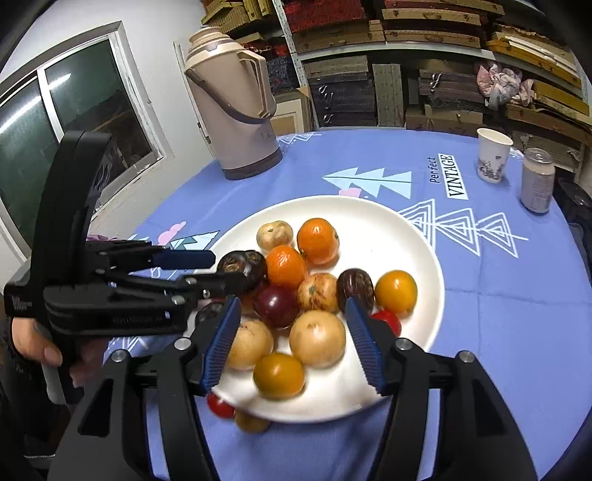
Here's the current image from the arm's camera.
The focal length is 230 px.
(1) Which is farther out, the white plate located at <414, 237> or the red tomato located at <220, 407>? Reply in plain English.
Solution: The white plate is further.
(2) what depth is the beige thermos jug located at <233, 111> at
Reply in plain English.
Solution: The beige thermos jug located at <233, 111> sits about 0.385 m away.
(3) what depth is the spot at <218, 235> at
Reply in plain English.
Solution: The spot at <218, 235> sits about 0.357 m away.
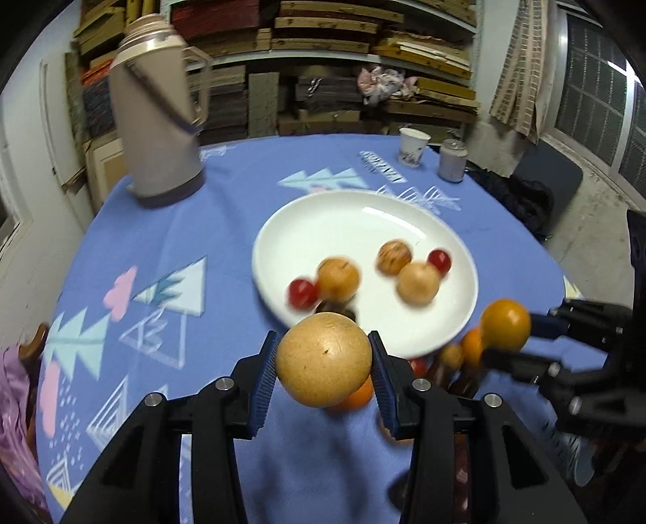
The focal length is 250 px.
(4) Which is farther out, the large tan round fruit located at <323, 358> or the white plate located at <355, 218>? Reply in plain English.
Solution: The white plate is further.
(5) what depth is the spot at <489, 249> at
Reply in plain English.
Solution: The spot at <489, 249> sits about 0.338 m away.
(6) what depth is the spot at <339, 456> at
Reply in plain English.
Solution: The spot at <339, 456> sits about 0.158 m away.
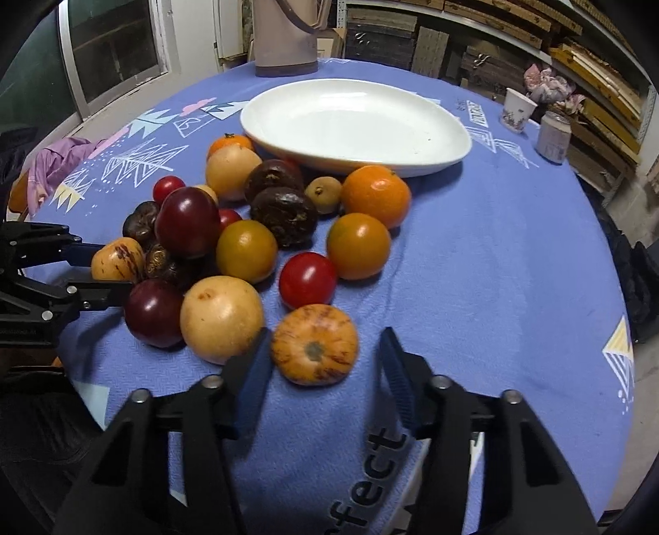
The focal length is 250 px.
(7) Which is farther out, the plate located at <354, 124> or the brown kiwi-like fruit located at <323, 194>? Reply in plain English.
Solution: The plate is further.
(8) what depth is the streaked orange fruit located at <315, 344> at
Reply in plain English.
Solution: The streaked orange fruit located at <315, 344> sits about 0.104 m away.
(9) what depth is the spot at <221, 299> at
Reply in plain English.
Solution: The spot at <221, 299> sits about 0.106 m away.
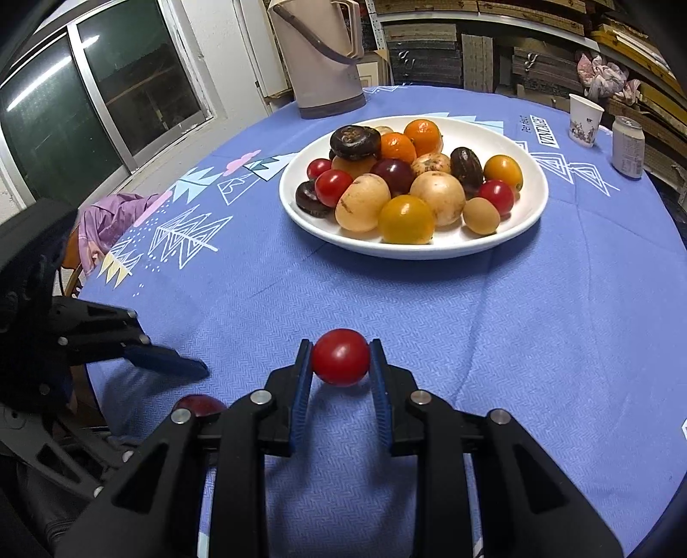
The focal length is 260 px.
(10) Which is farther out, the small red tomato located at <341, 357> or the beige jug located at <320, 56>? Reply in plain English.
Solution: The beige jug is further.
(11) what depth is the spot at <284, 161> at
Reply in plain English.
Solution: The spot at <284, 161> sits about 0.361 m away.
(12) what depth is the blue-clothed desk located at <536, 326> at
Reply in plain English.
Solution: The blue-clothed desk located at <536, 326> sits about 0.131 m away.
